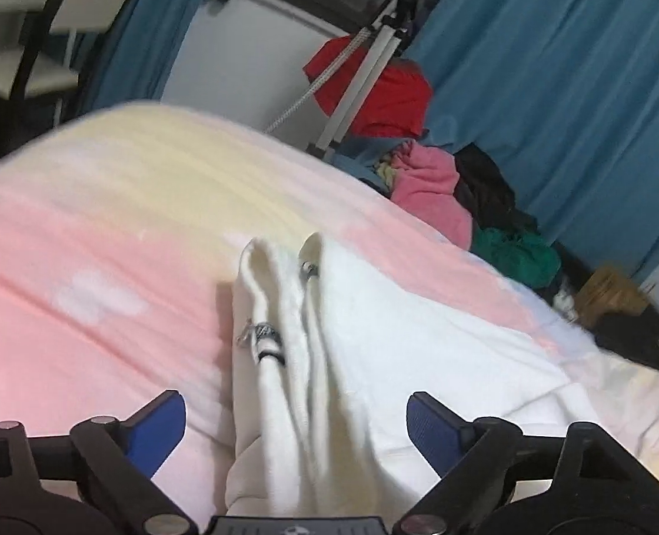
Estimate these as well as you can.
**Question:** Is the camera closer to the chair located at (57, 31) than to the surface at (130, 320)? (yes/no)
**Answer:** no

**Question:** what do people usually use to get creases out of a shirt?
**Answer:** an iron

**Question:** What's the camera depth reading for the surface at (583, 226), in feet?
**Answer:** 6 feet, roughly.

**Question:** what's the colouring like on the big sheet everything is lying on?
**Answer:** soft pastel tie-dye look

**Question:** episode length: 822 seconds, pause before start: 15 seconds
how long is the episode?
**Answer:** the episode is 822 seconds long.

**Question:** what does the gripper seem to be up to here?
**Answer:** it looks like it's folding or handling a white piece of cloth on a bed.

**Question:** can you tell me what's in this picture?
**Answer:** a two-fingered gripper is over a folded white cloth on a pastel bed-like surface, with a pile of colourful clothes and blue curtains behind it.

